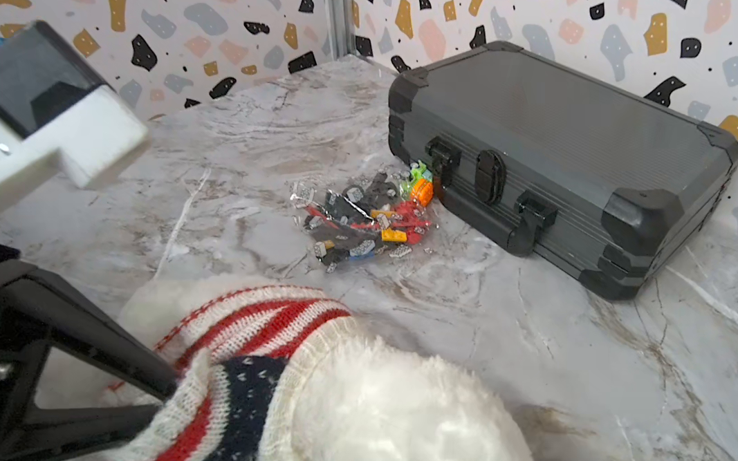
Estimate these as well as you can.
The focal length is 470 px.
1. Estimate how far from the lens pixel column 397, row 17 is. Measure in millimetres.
770 mm
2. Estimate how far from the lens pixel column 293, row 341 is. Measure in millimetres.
235 mm
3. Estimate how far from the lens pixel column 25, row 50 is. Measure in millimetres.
174 mm
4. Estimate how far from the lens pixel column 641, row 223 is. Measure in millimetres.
339 mm
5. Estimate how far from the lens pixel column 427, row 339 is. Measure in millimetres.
382 mm
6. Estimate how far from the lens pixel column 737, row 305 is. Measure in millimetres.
385 mm
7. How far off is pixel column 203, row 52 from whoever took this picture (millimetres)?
751 mm
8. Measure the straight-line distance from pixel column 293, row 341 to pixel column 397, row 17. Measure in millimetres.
657 mm
